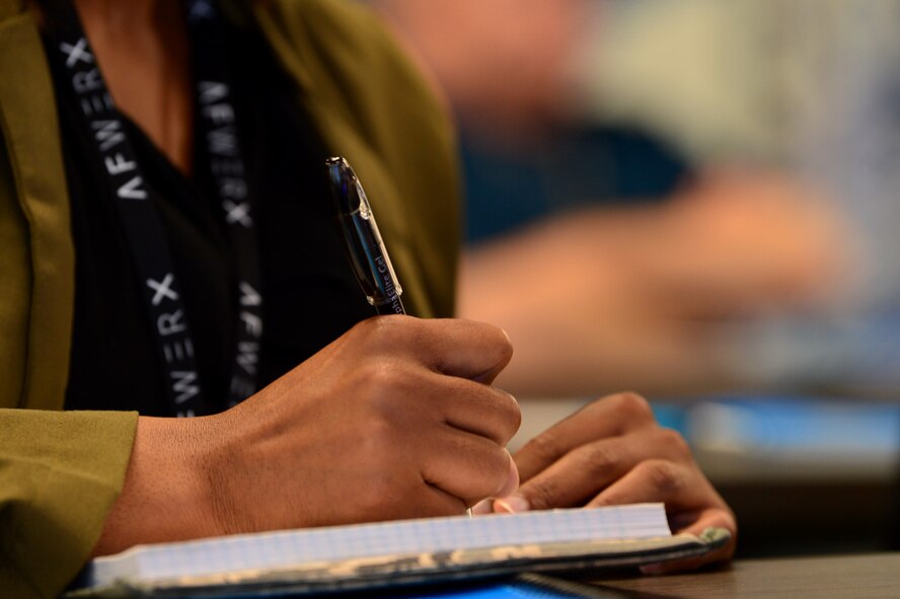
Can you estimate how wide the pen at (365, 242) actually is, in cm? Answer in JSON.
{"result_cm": 1.3}
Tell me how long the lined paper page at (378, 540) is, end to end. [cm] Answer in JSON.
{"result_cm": 18.5}
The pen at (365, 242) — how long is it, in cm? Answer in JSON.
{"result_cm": 14.0}
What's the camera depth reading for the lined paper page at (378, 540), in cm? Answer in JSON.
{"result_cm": 56.1}
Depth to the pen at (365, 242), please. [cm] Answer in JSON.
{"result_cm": 63.6}
